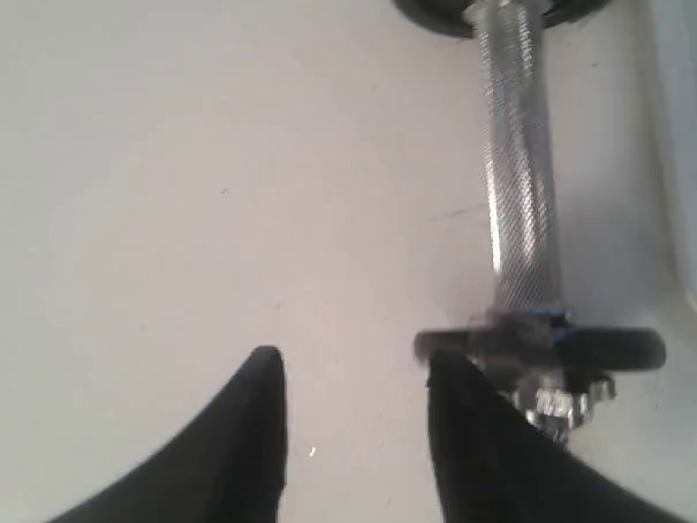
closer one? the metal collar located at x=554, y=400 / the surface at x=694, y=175 The metal collar located at x=554, y=400.
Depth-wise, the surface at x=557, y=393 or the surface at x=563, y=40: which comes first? The surface at x=557, y=393.
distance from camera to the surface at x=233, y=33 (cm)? 30.5 cm.
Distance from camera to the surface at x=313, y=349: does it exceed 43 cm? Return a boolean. False
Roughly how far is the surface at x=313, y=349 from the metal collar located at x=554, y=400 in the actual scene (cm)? 13.0 cm.
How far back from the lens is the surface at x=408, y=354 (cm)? 28.7 cm.
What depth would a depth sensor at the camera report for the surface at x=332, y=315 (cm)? 29.4 cm.
